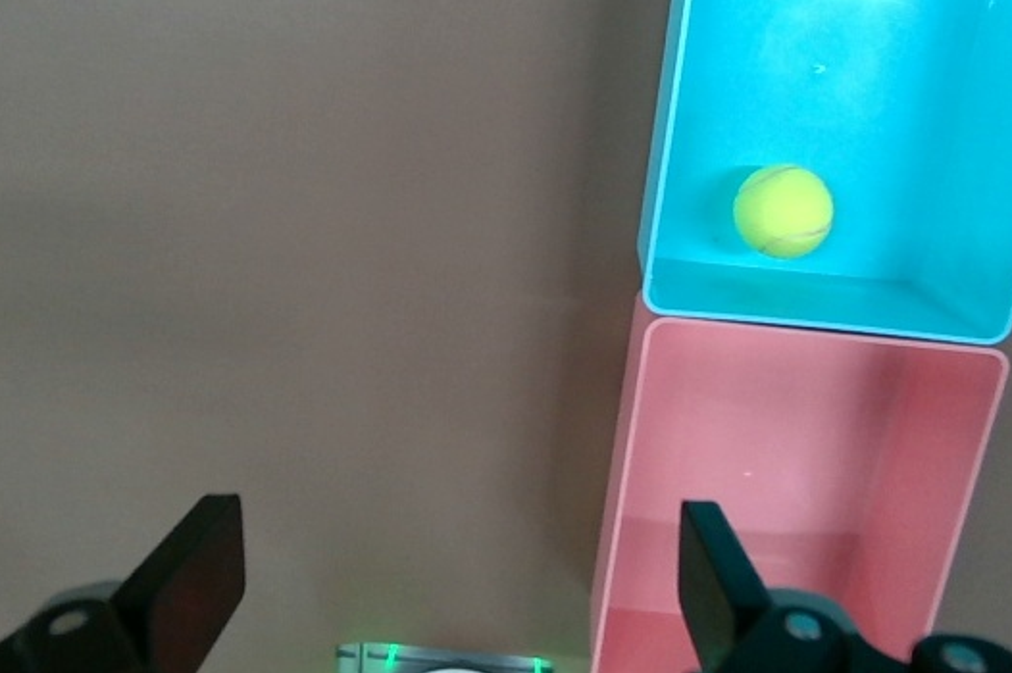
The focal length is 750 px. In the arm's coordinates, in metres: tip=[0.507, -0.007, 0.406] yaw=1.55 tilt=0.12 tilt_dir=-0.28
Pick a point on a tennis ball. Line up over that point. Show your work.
Tennis ball: at (784, 204)
Where the gripper would land: (513, 200)
Gap right in the image ≈ 0.182 m
Gap up in the image ≈ 0.007 m
Image right, in the arm's axes = (cos(yaw), sin(yaw)) = (cos(1.55), sin(1.55)) = (0.021, 1.000)
Image up, in the arm's axes = (-sin(yaw), cos(yaw)) = (-1.000, 0.021)
Move = gap right × image right + gap up × image up = 0.182 × (0.021, 1.000) + 0.007 × (-1.000, 0.021) = (-0.003, 0.182) m
New position = tip + move = (0.507, -0.007) + (-0.003, 0.182) = (0.504, 0.175) m
Distance to move = √((-0.003)² + 0.182²) = 0.182 m
Lined up before moving (within 0.02 m)? 0.182 ≥ 0.02, so no
